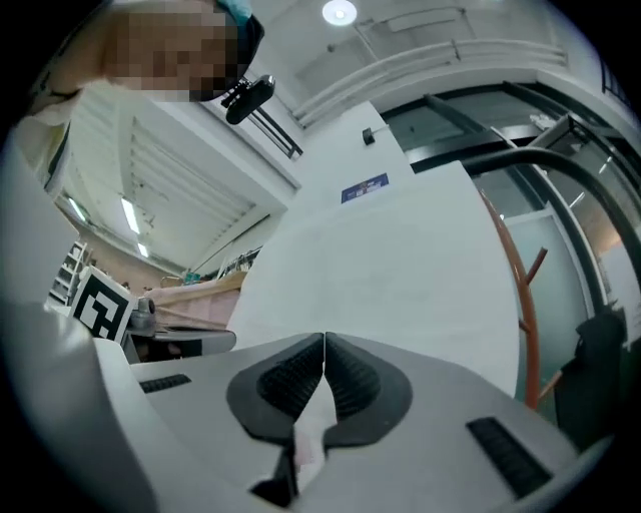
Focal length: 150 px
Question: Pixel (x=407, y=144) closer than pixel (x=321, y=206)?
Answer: no

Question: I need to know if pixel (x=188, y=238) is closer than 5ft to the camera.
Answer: no

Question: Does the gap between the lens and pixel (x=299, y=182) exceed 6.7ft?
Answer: no

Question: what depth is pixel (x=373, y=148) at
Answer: 3.2ft

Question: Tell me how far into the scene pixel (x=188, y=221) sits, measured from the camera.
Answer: 6.6ft

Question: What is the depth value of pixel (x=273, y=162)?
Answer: 4.0ft

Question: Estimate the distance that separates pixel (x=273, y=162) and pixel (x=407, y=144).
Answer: 5.3ft

